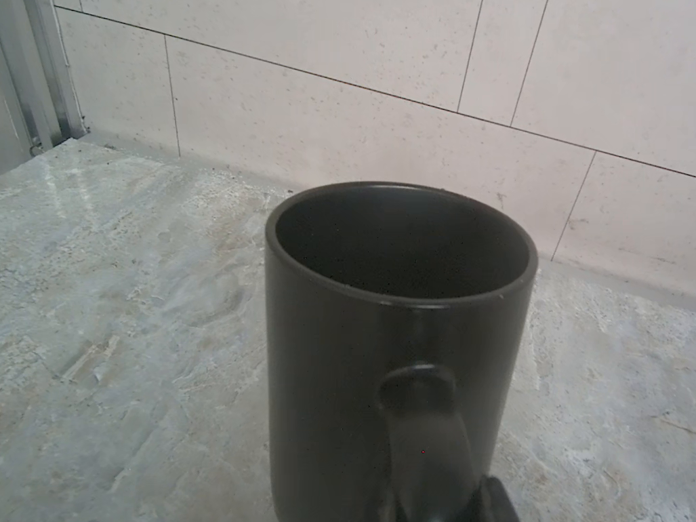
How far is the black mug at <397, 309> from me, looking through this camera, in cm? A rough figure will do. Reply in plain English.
I'd estimate 10 cm.
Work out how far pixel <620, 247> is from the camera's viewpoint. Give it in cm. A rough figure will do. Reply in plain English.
That's 31 cm.
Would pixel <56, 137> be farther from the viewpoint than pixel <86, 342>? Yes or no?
yes
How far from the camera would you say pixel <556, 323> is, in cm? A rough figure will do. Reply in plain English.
I'd estimate 26 cm.
